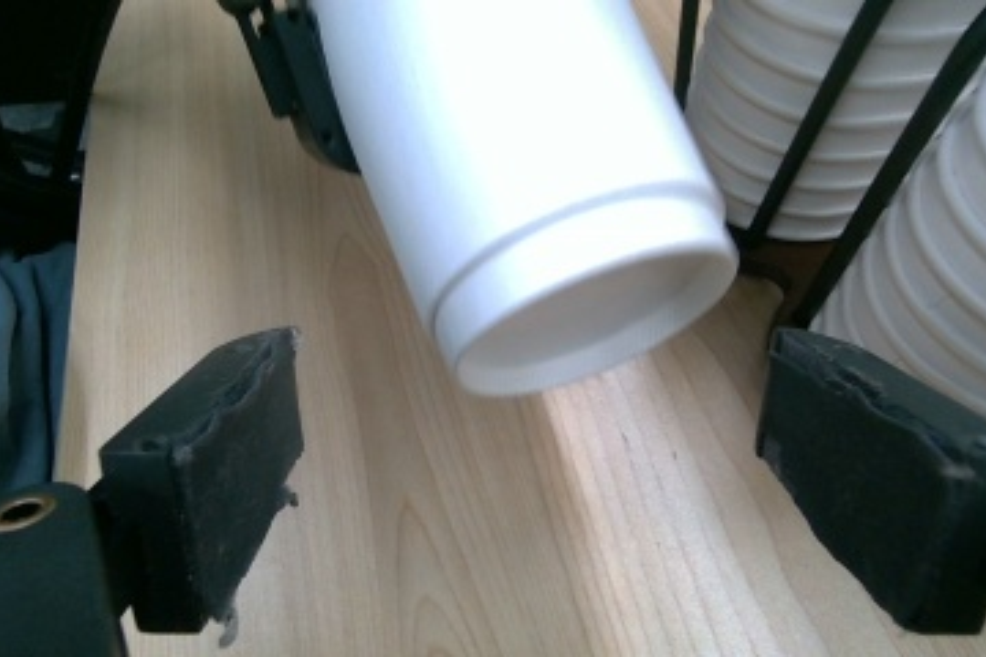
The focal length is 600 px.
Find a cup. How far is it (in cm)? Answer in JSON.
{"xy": [546, 192], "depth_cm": 9.7}
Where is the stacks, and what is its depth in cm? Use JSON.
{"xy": [913, 217], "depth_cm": 14.8}
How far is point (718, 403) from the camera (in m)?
0.213
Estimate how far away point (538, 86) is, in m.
0.102
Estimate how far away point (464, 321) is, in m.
0.105
